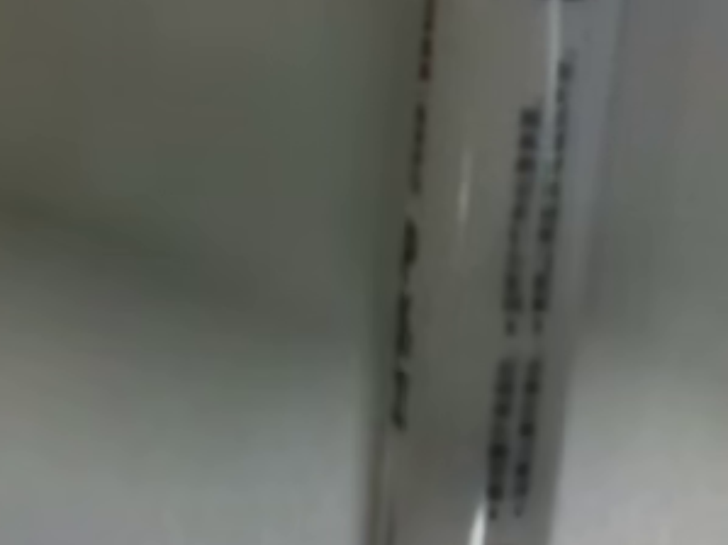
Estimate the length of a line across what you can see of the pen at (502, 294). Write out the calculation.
Physical span ≈ 1.6 cm
Opposite edges: (396, 283), (577, 302)
Span in the image = √((577 - 396)² + (302 - 283)²) = 182 px
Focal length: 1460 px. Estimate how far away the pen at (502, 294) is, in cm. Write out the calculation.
Depth = focal length × physical span / span in the image = 1460 × 1.6 / 182 = 12.8 cm
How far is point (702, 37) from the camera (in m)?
0.127
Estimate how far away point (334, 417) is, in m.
0.137
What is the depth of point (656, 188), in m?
0.131
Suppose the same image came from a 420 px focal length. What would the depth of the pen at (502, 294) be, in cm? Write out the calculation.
Depth = focal length × physical span / span in the image = 420 × 1.6 / 182 = 3.7 cm
